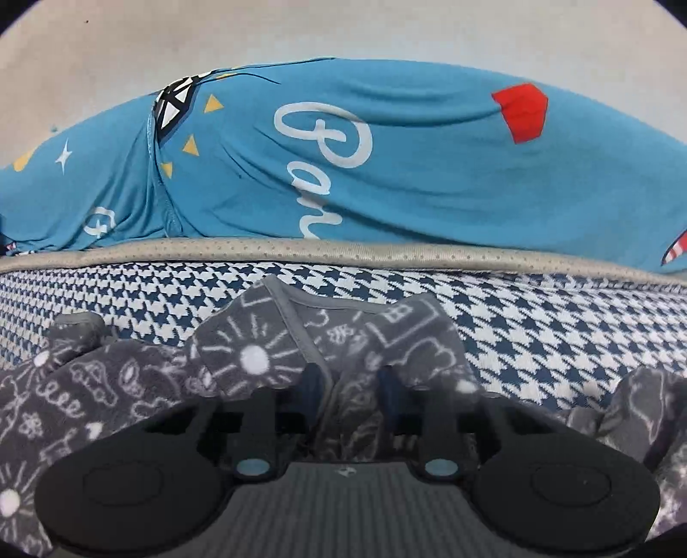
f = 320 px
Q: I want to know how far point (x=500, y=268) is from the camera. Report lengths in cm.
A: About 23.8 cm.
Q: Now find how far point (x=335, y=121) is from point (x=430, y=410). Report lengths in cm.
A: About 23.0 cm.
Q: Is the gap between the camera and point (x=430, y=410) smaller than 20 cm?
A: Yep.
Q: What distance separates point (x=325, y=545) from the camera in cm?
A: About 3.8 cm.
